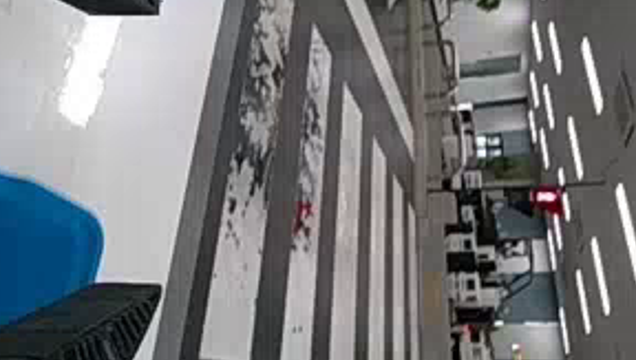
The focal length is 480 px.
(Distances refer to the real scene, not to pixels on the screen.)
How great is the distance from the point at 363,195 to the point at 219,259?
2.297 meters

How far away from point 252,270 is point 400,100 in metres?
4.559

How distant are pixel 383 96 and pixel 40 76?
5.095m

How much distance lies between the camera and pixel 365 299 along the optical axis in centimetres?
400.8

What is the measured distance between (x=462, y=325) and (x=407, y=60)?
15.824 ft

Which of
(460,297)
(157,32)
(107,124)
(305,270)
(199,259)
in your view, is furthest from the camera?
(460,297)

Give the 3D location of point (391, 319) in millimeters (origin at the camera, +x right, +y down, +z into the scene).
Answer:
(733, 1363, 4799)

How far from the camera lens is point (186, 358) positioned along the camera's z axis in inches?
69.91

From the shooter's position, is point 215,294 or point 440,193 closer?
point 215,294

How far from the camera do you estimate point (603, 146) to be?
6.527 meters

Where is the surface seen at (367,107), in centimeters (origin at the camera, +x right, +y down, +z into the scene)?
(48.5, -71.0, 460.5)

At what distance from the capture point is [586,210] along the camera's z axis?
8218mm

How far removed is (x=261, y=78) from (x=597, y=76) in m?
5.832

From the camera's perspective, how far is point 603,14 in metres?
5.820

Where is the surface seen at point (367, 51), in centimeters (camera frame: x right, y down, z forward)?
(51.2, -131.6, 482.2)

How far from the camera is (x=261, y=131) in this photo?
8.065ft

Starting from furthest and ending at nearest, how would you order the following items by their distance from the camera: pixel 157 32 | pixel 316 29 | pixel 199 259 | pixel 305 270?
pixel 316 29
pixel 305 270
pixel 199 259
pixel 157 32

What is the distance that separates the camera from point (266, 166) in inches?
97.83

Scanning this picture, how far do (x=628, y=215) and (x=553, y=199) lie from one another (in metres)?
0.890

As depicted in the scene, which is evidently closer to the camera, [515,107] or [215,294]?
[215,294]

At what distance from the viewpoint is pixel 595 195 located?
750.1 centimetres

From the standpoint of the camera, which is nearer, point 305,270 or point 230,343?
point 230,343

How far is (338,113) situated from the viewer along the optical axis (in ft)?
12.154
